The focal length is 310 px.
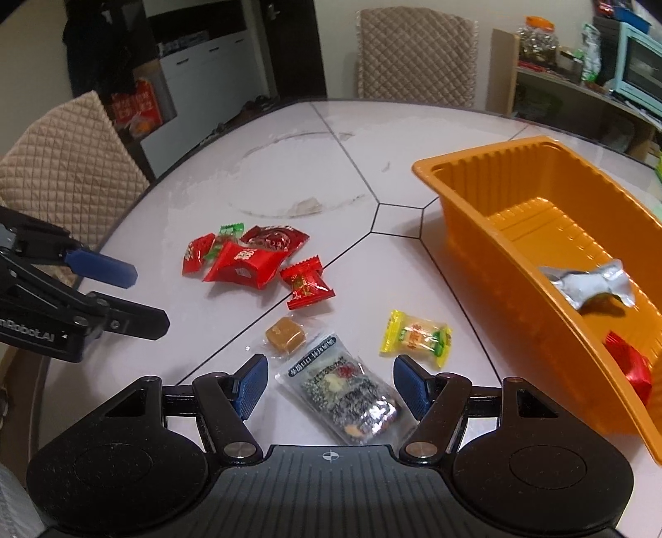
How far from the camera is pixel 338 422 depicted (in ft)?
0.50

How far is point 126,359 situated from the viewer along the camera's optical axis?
0.22 m

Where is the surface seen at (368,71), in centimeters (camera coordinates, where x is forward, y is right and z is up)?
(92.3, 13.7, 78.0)

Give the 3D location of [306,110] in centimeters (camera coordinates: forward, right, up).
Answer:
(50.9, -4.5, 32.6)

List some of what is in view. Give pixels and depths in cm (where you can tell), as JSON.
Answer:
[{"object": "wrapped caramel", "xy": [286, 335], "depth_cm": 20.1}, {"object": "clear mixed-snack packet", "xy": [344, 397]}, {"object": "silver wrapper", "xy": [592, 284], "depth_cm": 17.6}, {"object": "orange tray", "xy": [476, 232]}, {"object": "yellow candy", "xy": [416, 337], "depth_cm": 19.0}, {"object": "red wrapper", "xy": [629, 366]}]

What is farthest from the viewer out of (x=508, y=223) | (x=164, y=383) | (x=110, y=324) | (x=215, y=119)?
(x=215, y=119)

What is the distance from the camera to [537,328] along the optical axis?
0.575 ft

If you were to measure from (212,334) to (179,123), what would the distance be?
7.491 ft

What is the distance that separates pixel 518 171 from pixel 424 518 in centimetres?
31.6

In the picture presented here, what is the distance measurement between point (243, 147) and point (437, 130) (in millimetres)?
300

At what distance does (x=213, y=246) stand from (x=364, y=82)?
1022 millimetres

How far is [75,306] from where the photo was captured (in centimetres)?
10.0

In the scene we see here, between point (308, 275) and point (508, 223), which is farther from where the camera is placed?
point (508, 223)

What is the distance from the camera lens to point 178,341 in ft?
0.73

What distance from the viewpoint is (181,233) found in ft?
1.02

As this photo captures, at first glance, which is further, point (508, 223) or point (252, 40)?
point (252, 40)

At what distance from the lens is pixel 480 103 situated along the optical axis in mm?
1063

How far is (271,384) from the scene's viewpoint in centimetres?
19.6
